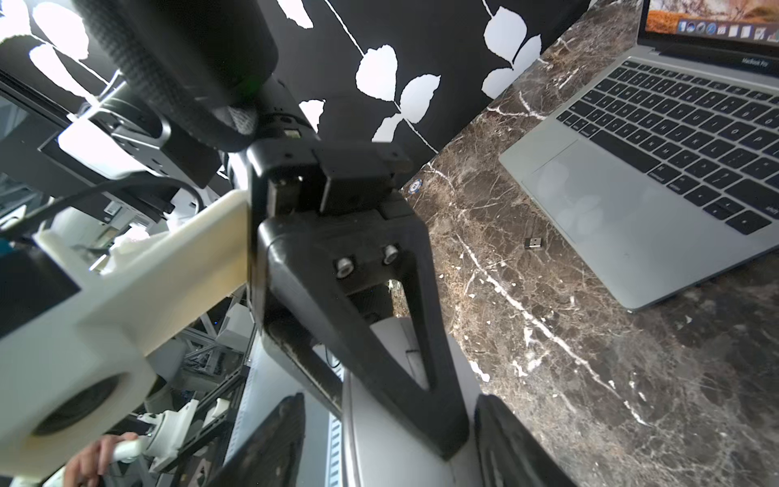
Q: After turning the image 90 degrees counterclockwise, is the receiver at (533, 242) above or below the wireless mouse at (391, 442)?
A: above
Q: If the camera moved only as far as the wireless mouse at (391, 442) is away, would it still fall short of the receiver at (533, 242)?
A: yes
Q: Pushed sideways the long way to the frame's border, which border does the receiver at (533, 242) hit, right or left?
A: left
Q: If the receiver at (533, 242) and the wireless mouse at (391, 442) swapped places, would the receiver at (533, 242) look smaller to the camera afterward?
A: no
